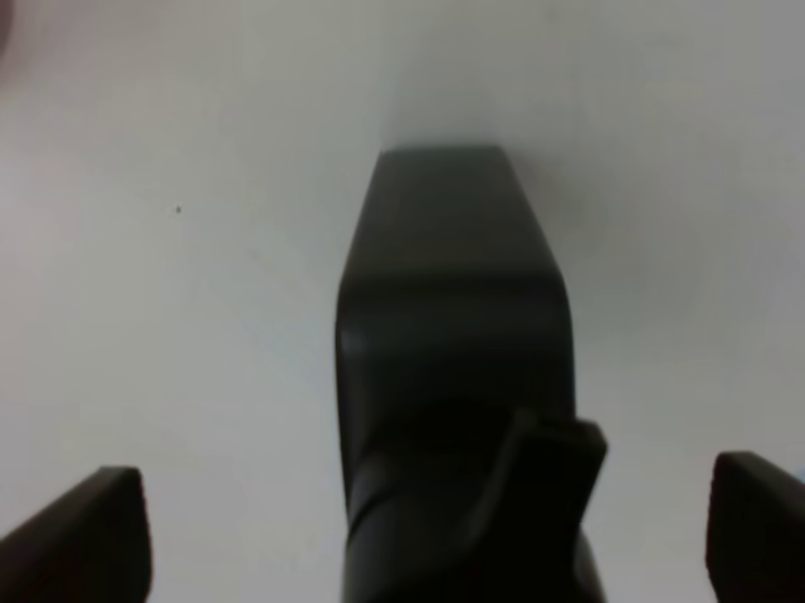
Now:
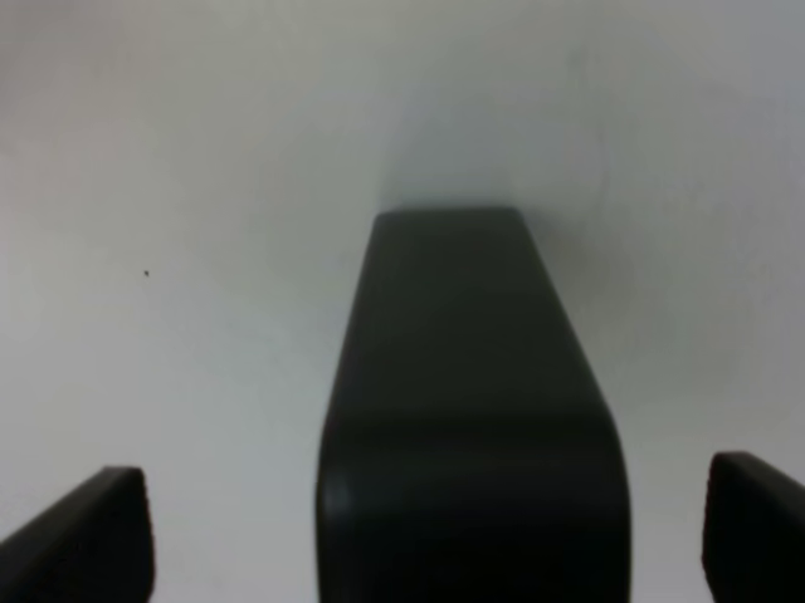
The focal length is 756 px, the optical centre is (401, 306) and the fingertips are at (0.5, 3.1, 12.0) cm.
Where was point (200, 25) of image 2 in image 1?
out of view
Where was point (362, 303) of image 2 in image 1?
[365, 209]
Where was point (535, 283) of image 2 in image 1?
[509, 193]
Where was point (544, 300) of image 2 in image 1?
[514, 203]
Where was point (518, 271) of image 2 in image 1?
[496, 186]
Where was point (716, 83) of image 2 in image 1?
[672, 32]
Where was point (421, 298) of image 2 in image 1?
[414, 203]
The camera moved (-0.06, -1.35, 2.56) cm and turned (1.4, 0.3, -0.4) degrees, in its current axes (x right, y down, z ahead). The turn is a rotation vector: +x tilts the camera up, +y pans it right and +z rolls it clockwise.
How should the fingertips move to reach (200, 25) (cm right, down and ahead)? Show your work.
In image 1: out of view, so can't triangulate
Depth by eye ≈ 15.4 cm
Right of the camera = (x - centre x) · depth / focal length = (200 - 401) · 15.4 / 756 = -4.1 cm
Down from the camera = (y - centre y) · depth / focal length = (25 - 306) · 15.4 / 756 = -5.7 cm
Offset = (right, down, depth) - fingertips = (-4.1, -5.7, 15.4) - (0.5, 3.1, 12.0) = (-4.6, -8.8, 3.4) cm
Would closing now pinch that exact spot? no
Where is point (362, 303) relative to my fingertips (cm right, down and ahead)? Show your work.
In image 1: (365, 209)
Lens distortion: small
With the camera's turn undone = (365, 209) rotated by (-1.4, -0.3, 0.4) degrees = (362, 227)
Parallax in y = 227 - 303 = -76 px
Pixels from centre = 227 - 306 = -79 px
Depth = (focal length · move down - pixels from centre · move ahead) / parallax = (756 · (-1.35) - (-79) · 2.56) / (-76) = (-1020.6 - (-202.24)) / (-76) = -818.36 / (-76) = 10.8 cm
Right of the camera = (x - centre x) · depth / focal length = (362 - 401) · 10.8 / 756 = -0.6 cm
Down from the camera = (y - centre y) · depth / focal length = (303 - 306) · 10.8 / 756 = 0.0 cm
Offset = (right, down, depth) - fingertips = (-0.6, 0.0, 10.8) - (0.5, 3.1, 12.0) = (-1.1, -3.1, -1.2) cm
Would closing now pinch that exact spot? no
